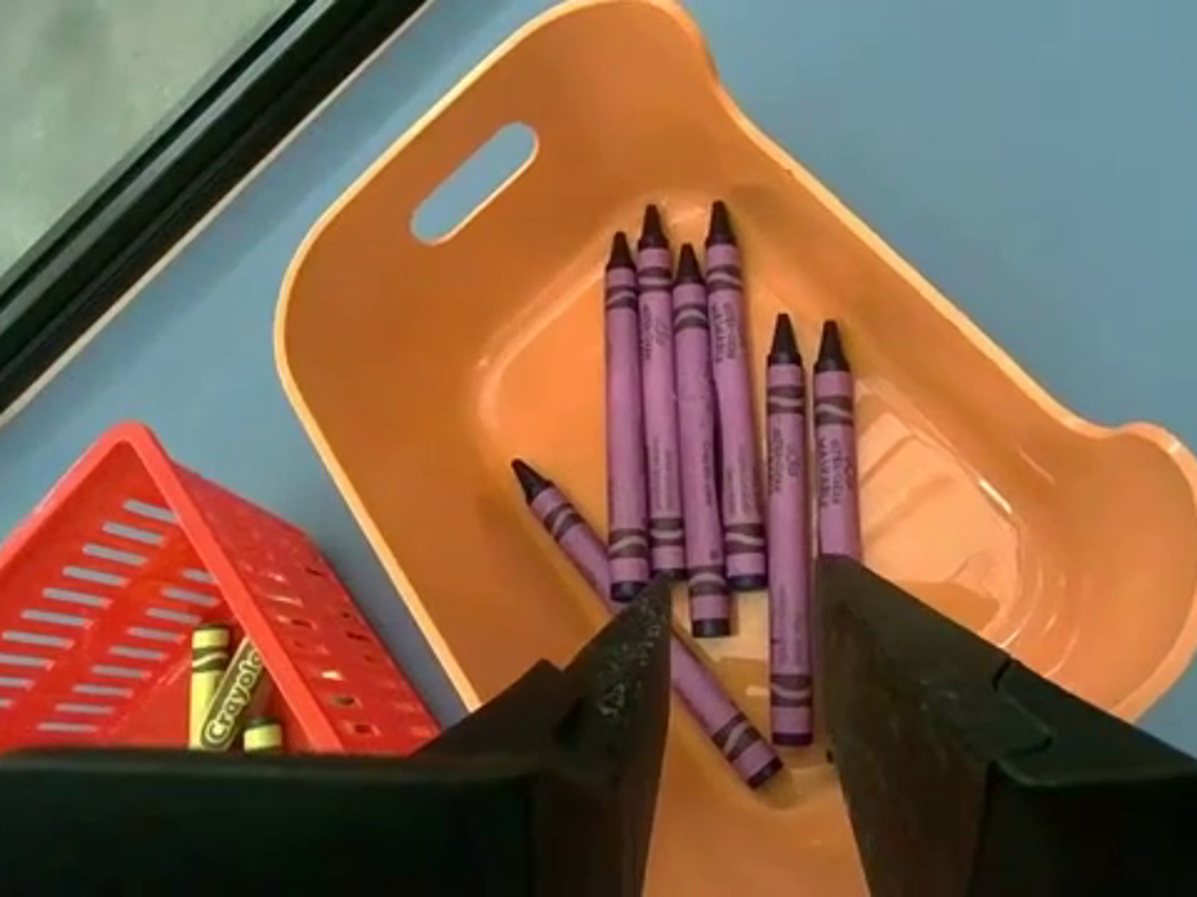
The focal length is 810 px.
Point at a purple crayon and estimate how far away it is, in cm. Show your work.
Position in the image: (726, 315)
Edge pixels: (718, 202), (748, 590)
Apparent size = √((748 − 718)² + (590 − 202)²) = 389 px
Real size ≈ 9.1 cm
Distance = focal length × real size ÷ apparent size = 810 × 9.1 ÷ 389 = 18.9 cm
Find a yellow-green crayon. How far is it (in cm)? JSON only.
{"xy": [210, 639], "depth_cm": 21.0}
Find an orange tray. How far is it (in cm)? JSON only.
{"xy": [1036, 512], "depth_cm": 15.8}
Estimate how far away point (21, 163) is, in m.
1.68
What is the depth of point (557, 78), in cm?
16.8
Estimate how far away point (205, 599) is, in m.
0.21
